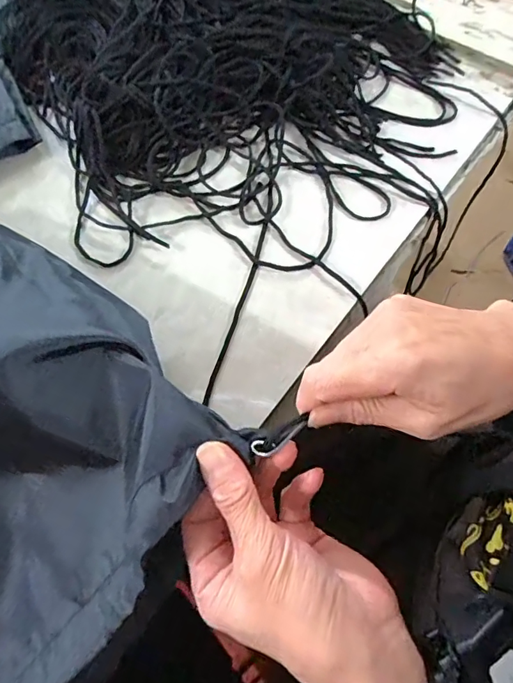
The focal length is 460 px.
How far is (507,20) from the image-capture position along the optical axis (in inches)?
18.62

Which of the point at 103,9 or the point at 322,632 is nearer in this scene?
the point at 322,632

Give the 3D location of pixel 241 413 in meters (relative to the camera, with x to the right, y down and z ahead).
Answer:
(-0.010, 0.052, 0.349)

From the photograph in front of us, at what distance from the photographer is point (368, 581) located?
229mm

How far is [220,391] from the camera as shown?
358mm

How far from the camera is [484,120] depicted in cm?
44.2

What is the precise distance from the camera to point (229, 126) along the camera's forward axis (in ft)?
1.479

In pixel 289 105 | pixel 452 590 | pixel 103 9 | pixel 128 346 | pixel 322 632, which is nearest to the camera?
pixel 322 632

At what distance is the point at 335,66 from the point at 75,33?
0.948ft

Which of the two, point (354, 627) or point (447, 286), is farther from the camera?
point (447, 286)

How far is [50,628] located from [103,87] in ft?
1.429

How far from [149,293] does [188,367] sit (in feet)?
0.256

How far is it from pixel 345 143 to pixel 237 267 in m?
0.167

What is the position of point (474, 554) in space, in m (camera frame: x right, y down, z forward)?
(0.171, 0.166, 0.369)

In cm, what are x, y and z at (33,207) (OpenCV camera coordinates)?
(-20.9, -12.7, 43.8)

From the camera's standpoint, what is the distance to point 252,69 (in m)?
0.437

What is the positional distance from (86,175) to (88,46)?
17.5 centimetres

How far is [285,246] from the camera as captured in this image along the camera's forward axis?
0.402 metres

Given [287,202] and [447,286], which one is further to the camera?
[447,286]

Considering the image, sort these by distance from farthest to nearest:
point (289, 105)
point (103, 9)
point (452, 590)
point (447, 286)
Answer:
point (447, 286) > point (103, 9) > point (289, 105) > point (452, 590)

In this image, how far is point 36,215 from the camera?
434mm

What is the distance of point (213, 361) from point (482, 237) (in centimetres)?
118.4

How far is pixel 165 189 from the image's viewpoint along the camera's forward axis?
432mm
